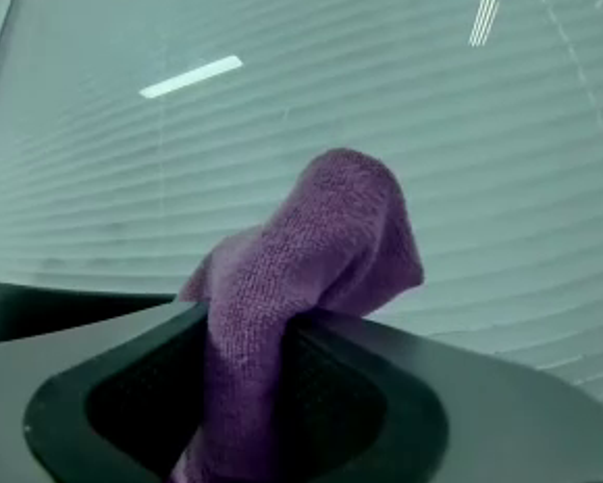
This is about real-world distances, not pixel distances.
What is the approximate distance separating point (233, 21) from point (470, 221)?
336 mm

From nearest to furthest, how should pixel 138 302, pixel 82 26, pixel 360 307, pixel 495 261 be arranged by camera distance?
pixel 360 307, pixel 138 302, pixel 495 261, pixel 82 26

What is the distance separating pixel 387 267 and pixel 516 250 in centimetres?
18.9

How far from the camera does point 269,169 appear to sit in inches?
11.90

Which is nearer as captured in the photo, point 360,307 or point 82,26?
point 360,307

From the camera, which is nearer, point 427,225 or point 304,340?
point 304,340

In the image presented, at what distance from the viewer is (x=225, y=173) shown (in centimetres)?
31.5

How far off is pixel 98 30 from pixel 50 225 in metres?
0.35

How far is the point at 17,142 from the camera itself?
0.44 m

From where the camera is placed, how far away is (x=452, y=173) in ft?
0.85

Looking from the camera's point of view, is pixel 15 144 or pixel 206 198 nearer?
pixel 206 198

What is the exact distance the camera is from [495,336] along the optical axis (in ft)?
0.83

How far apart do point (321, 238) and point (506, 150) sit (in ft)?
0.76

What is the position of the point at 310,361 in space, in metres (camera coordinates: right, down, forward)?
(0.003, 0.035, 0.095)

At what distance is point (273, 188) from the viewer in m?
0.30

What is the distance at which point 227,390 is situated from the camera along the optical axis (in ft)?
0.34

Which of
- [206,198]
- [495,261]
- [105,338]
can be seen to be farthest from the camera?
[206,198]

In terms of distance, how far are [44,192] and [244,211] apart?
1.216 ft

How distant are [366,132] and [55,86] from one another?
21.55 inches

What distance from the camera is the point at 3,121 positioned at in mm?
464

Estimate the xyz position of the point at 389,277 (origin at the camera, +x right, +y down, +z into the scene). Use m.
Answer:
(0.034, 0.015, 0.126)

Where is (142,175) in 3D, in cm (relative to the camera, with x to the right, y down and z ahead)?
(-19.4, -7.3, 34.6)

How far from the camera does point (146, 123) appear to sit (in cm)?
34.5
